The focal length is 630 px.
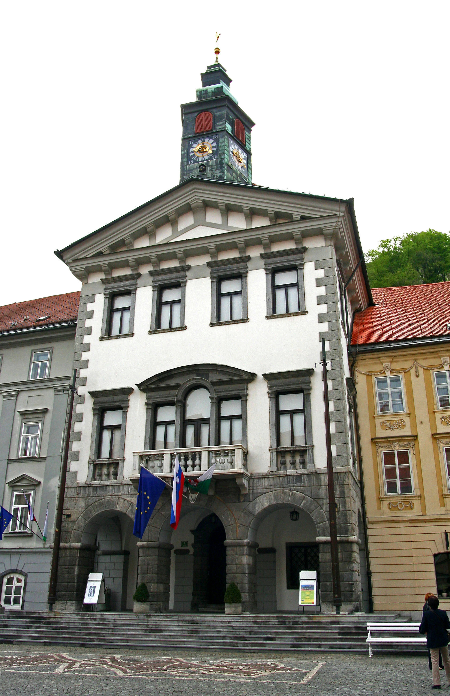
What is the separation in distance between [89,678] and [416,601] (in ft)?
45.3

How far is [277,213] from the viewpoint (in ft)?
81.6

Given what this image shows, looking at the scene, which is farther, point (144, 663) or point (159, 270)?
point (159, 270)

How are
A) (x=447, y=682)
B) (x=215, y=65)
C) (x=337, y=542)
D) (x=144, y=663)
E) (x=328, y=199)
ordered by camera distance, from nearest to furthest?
(x=447, y=682) < (x=144, y=663) < (x=337, y=542) < (x=328, y=199) < (x=215, y=65)

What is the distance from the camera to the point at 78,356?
85.7 feet

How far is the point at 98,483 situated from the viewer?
76.6 feet

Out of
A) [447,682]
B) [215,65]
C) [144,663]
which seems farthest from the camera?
[215,65]

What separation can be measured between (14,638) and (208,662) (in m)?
7.32

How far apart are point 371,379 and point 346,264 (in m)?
5.03

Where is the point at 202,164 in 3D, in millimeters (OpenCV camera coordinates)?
(-1134, -9265, 31812)

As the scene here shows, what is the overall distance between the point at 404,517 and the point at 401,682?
12.3m

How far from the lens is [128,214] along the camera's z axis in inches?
1060

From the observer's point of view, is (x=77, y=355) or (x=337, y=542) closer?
(x=337, y=542)

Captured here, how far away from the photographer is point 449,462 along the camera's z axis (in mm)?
23438

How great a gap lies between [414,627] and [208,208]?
1785 cm

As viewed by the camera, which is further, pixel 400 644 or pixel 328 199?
pixel 328 199

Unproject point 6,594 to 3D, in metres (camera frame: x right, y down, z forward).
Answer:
(-8.87, 10.00, 25.52)

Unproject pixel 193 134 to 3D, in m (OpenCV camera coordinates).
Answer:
(-1.67, -11.18, 32.91)

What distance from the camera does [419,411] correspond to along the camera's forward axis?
24.3m

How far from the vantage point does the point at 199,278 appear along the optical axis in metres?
25.5

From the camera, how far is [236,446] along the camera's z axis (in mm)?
21188

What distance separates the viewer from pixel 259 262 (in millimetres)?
24844

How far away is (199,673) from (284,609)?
10.7 m
